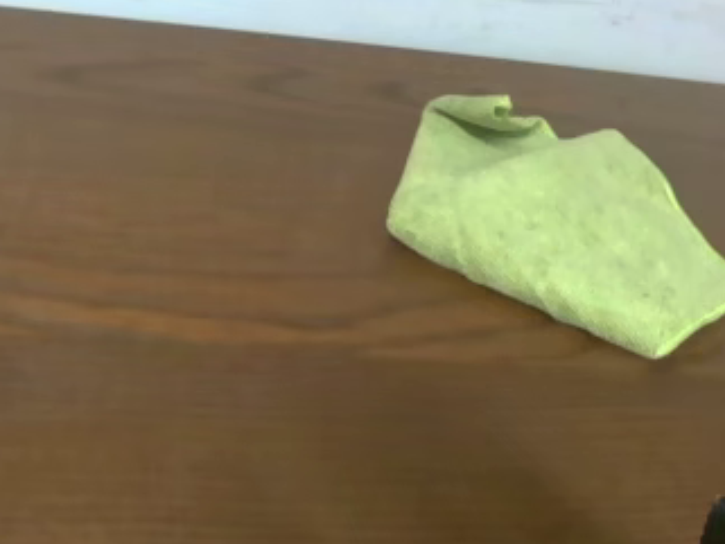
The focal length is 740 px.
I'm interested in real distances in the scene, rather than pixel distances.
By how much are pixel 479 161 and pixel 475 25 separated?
0.674ft

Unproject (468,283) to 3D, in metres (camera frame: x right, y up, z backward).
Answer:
(0.055, -0.006, -0.383)

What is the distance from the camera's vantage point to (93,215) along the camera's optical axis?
379 mm

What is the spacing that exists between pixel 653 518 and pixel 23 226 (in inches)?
12.55

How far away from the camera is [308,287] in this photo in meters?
0.361

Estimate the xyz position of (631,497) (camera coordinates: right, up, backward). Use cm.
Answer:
(10.7, -9.1, -29.5)

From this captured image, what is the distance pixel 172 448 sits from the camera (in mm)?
278

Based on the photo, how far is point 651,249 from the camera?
39.7 cm

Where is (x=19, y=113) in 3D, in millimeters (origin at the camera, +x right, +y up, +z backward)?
(-211, 97, -444)

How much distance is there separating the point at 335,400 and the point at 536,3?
1.416 ft

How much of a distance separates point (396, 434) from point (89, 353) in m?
0.134

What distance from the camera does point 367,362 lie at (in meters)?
0.329

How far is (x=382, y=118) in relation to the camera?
50.7 centimetres

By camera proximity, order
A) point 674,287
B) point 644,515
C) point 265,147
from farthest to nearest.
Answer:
point 265,147 → point 674,287 → point 644,515

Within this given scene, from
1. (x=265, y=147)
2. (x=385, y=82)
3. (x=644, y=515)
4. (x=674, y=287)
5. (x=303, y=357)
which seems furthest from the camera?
(x=385, y=82)

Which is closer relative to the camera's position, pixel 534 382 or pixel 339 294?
pixel 534 382

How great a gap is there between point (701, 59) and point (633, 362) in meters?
0.398

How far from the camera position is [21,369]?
0.295 meters

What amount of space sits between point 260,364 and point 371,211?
13.7cm

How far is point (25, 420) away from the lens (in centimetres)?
27.6

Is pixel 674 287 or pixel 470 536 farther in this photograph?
pixel 674 287

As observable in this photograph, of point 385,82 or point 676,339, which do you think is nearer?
point 676,339

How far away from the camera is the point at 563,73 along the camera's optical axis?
0.612 metres
